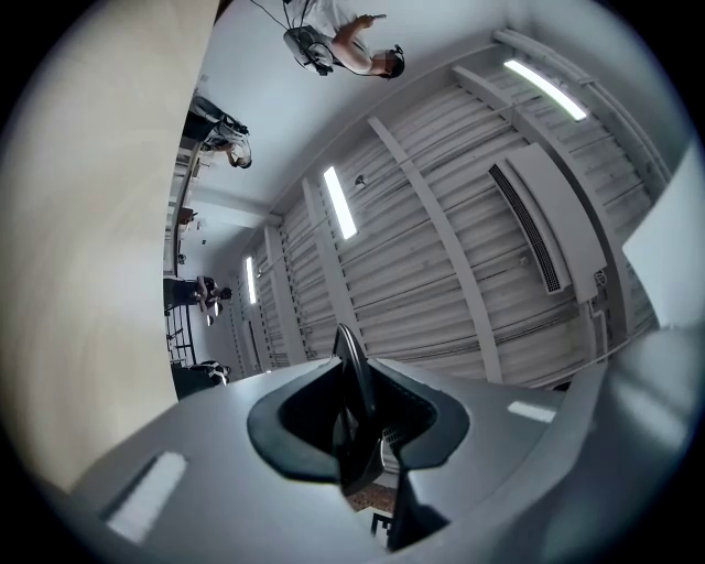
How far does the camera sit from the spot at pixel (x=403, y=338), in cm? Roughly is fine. Roughly 222 cm.
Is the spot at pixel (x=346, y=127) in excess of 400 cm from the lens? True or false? False.
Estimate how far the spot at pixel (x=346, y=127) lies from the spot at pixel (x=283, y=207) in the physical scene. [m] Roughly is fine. Roughly 2.36 m.
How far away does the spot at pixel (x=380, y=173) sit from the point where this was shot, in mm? Roughly 2455 mm.
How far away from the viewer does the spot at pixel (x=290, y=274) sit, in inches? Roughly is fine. Roughly 152 in.
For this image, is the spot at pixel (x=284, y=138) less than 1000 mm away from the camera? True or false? False.
